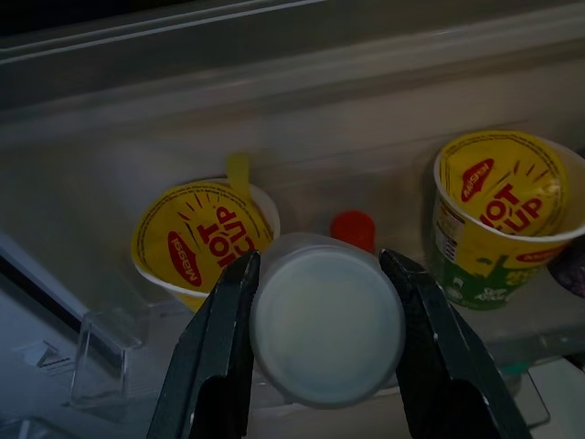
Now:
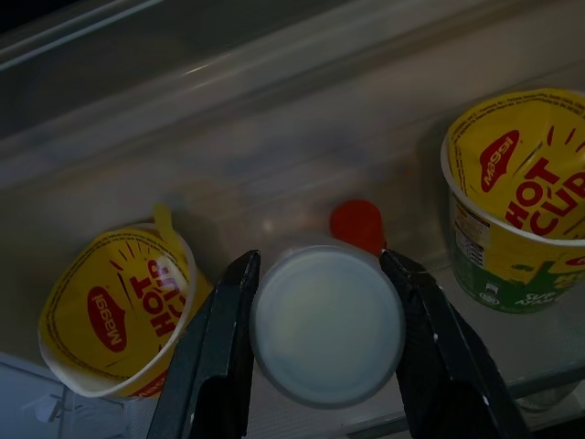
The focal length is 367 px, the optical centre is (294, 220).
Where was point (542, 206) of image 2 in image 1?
[504, 221]
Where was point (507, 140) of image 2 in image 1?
[485, 165]
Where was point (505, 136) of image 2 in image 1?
[483, 162]
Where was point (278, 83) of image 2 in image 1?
[325, 86]
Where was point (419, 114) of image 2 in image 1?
[421, 133]
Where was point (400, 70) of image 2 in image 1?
[415, 96]
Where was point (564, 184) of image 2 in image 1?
[522, 206]
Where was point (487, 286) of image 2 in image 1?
[455, 280]
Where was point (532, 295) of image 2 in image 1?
[488, 290]
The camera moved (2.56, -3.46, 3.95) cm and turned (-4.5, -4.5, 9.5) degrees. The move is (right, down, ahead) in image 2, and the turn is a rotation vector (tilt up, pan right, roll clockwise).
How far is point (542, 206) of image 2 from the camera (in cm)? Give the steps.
Match in image 1: (504, 221)
Lens distortion: small
With the camera's turn undone = (504, 221) rotated by (4.5, 4.5, -9.5) degrees = (540, 152)
Shift in y = 152 - 206 = -54 px
Pixels from centre = 152 - 220 = -68 px
Depth = (focal length * move down - pixels from centre * move ahead) / shift = (367 * (-3.46) - (-68) * 3.95) / (-54) = (-1269.82 - (-268.6)) / (-54) = -1001.22 / (-54) = 18.5 cm
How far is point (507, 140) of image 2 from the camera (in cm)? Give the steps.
Match in image 1: (485, 165)
Lens distortion: small
With the camera's turn undone = (485, 165) rotated by (4.5, 4.5, -9.5) degrees = (512, 97)
Shift in y = 97 - 140 = -43 px
Pixels from centre = 97 - 220 = -123 px
Depth = (focal length * move down - pixels from centre * move ahead) / shift = (367 * (-3.46) - (-123) * 3.95) / (-43) = (-1269.82 - (-485.85)) / (-43) = -783.97 / (-43) = 18.2 cm
